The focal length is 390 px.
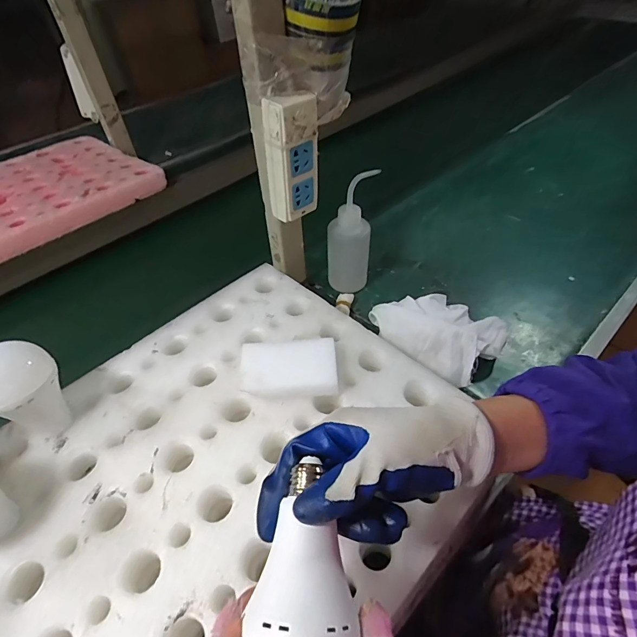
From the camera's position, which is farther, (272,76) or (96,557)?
(272,76)

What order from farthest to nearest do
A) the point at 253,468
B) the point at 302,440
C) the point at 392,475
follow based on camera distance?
the point at 253,468, the point at 302,440, the point at 392,475

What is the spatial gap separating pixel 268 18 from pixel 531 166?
0.73m

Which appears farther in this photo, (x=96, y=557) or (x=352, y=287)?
(x=352, y=287)

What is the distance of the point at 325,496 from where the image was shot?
0.711 ft

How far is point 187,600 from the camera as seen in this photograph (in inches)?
11.41

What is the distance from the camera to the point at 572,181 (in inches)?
33.29

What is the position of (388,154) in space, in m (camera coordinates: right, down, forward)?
(0.270, -0.633, 1.515)

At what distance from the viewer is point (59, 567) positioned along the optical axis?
31.1 centimetres

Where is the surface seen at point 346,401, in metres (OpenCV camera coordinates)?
(0.029, 0.085, 0.404)

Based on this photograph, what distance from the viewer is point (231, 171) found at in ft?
2.61

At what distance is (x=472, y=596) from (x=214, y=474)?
0.31 m

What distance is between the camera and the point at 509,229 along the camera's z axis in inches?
28.65

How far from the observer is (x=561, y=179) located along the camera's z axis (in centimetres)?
84.6

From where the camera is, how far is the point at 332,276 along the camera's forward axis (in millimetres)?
600

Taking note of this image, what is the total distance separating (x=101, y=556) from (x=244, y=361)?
19.8cm

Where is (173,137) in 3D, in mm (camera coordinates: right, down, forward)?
(-372, -464, 1010)

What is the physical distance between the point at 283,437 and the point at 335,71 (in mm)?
377

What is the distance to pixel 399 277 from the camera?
0.64m

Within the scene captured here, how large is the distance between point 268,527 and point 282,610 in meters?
0.05

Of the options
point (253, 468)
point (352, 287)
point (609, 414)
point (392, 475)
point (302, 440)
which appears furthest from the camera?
point (352, 287)

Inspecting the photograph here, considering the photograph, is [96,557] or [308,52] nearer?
[96,557]

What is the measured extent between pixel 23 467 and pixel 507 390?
436mm
